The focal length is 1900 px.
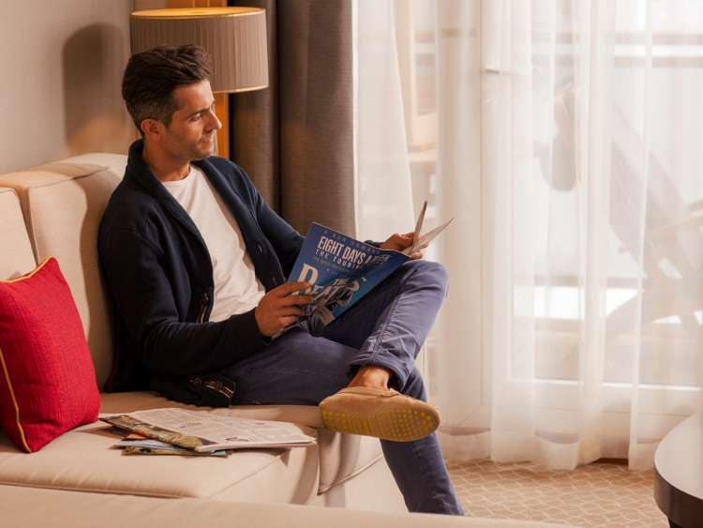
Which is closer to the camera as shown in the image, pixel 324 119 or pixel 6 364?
pixel 6 364

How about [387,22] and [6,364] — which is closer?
[6,364]

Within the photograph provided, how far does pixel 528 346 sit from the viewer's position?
6.07m

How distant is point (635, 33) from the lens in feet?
18.8

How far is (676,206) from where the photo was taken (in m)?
5.85

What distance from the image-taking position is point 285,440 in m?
3.96

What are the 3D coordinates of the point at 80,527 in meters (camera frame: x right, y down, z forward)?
(-0.43, 0.41, 2.99)

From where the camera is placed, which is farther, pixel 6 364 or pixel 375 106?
pixel 375 106

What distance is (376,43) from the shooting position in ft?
19.9

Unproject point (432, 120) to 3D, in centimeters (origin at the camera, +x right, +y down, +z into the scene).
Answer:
(26, -46, 613)

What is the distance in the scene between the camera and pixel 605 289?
5.93 metres

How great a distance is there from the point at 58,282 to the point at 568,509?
76.2 inches

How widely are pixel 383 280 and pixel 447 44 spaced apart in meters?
1.25

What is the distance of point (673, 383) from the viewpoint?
5.98m

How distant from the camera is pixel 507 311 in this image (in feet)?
20.0

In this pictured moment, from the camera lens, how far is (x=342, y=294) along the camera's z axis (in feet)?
15.2

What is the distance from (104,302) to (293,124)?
1.61 metres

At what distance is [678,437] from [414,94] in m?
2.14

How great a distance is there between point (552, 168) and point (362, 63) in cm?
70

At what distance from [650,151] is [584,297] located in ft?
1.65

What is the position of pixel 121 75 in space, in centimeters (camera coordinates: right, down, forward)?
(-72, -59, 593)
